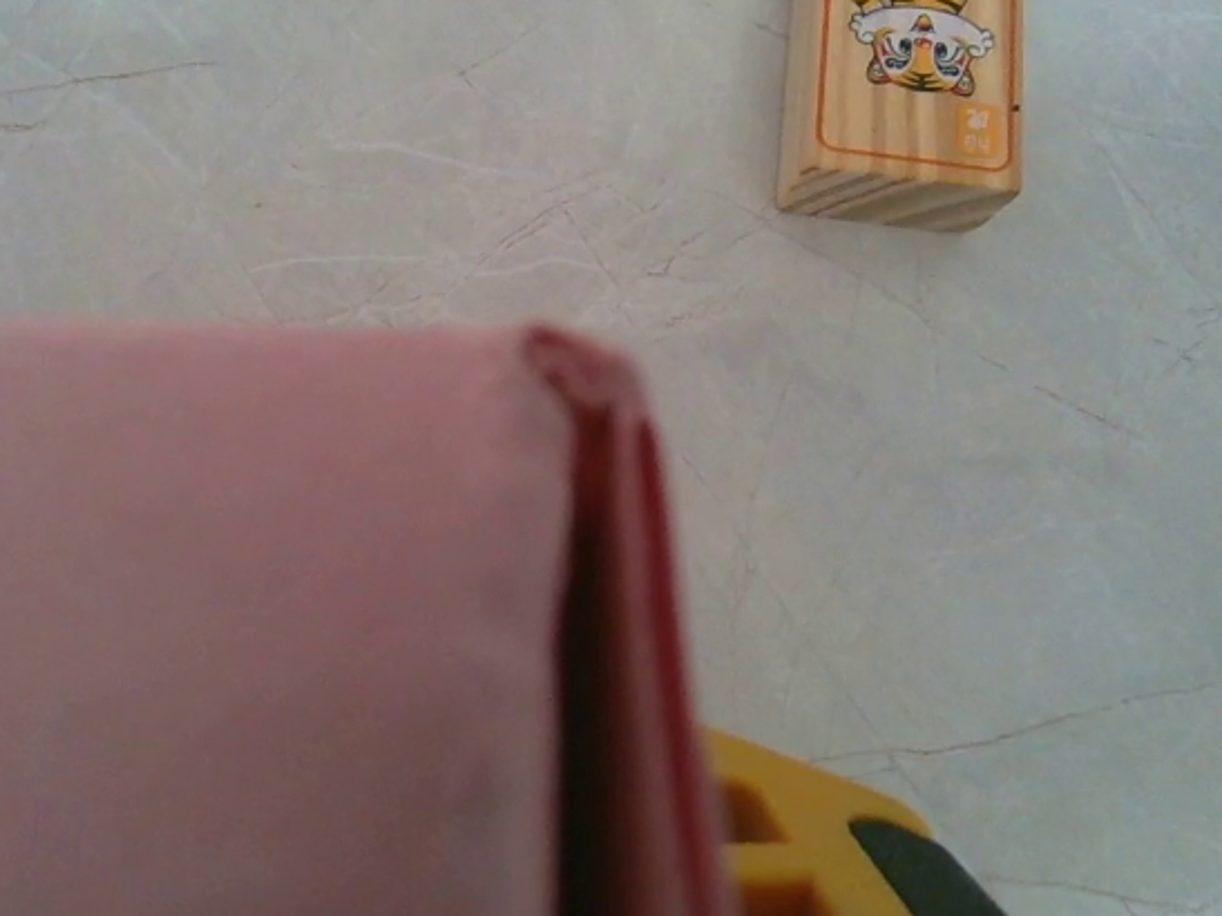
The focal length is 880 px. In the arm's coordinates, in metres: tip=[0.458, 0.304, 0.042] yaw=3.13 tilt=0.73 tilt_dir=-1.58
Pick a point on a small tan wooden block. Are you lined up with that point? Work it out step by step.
Small tan wooden block: at (905, 32)
Spot straight below the gripper: (519, 716)
Offset right in the picture ≈ 0.055 m
Offset up in the picture ≈ 0.091 m
Picture right, in the arm's axes = (cos(yaw), sin(yaw)) = (cos(3.13), sin(3.13)) = (-1.000, 0.012)
Picture up, in the arm's axes = (-sin(yaw), cos(yaw)) = (-0.012, -1.000)
Move = offset right × picture right + offset up × picture up = 0.055 × (-1.000, 0.012) + 0.091 × (-0.012, -1.000) = (-0.056, -0.090) m
Goal = tip + move = (0.458, 0.304) + (-0.056, -0.090) = (0.402, 0.214) m
Distance to move = √((-0.056)² + (-0.090)²) = 0.106 m
Lined up (within 0.02 m)? 0.106 ≥ 0.02, so no
